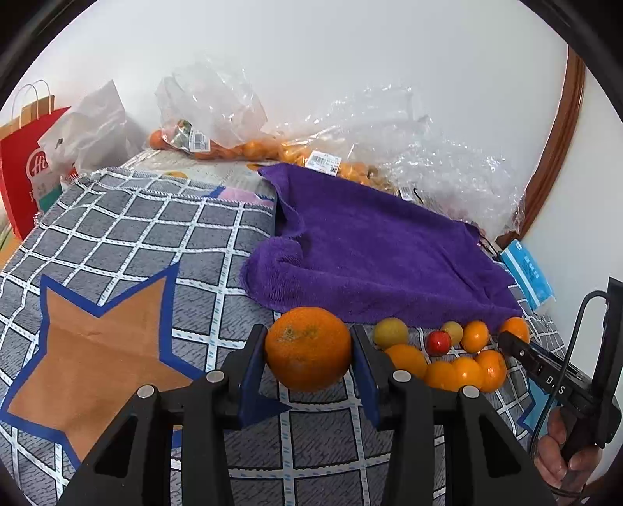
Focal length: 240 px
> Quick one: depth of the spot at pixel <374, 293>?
~6.4 inches
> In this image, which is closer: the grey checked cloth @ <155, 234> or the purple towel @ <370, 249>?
the grey checked cloth
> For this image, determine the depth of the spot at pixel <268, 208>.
~10.3 inches
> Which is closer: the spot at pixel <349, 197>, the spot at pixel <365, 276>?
the spot at pixel <365, 276>
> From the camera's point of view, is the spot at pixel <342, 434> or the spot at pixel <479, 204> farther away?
the spot at pixel <479, 204>
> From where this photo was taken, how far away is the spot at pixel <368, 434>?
~4.5 inches
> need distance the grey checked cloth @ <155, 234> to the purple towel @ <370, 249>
~8.7 inches
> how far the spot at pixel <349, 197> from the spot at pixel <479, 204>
~11.3 inches
